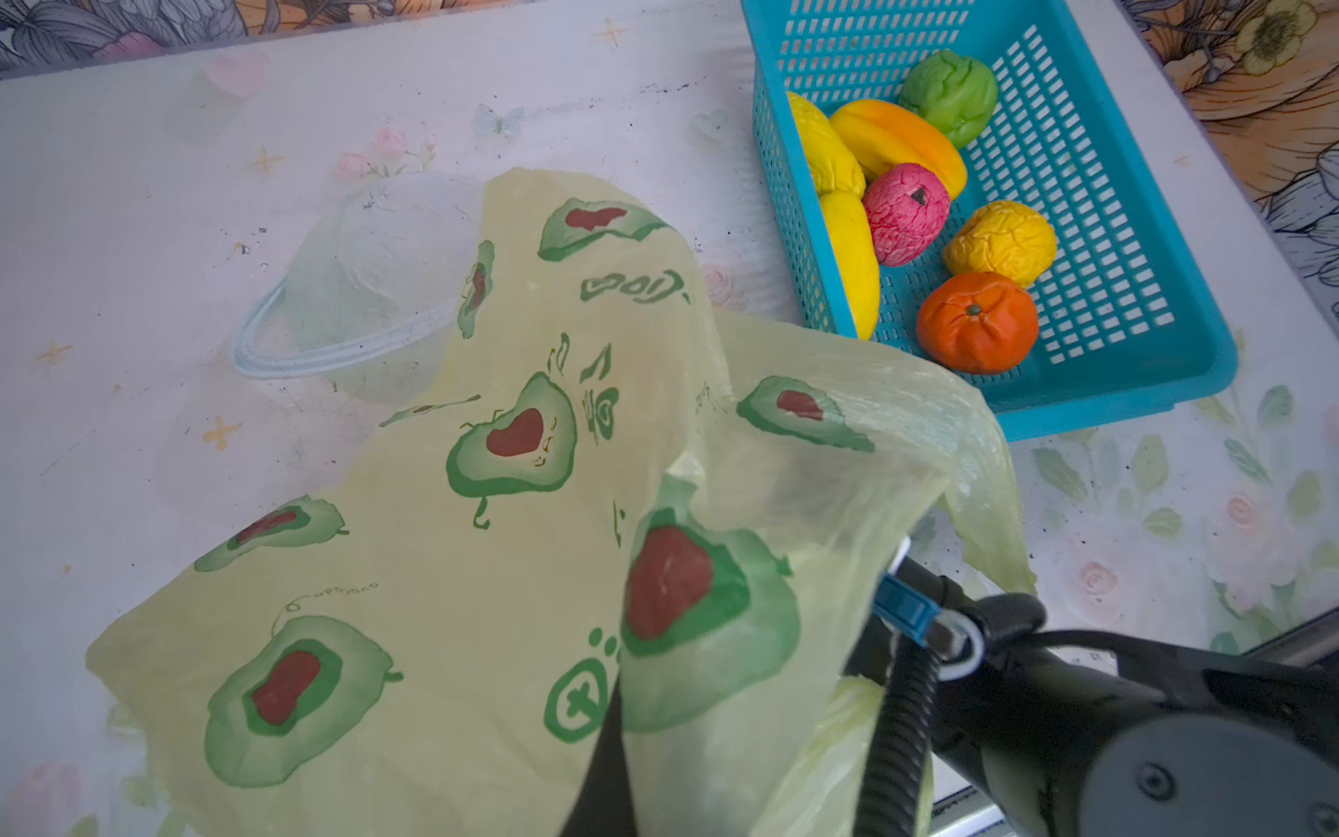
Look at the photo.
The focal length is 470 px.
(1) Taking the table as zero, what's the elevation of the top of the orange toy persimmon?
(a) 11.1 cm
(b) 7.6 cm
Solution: b
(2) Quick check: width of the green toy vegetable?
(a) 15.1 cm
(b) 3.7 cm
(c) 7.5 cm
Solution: c
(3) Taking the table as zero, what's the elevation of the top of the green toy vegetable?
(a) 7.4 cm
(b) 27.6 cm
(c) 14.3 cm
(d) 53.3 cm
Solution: a
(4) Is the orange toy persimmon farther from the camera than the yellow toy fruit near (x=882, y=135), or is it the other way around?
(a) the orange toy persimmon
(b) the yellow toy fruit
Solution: b
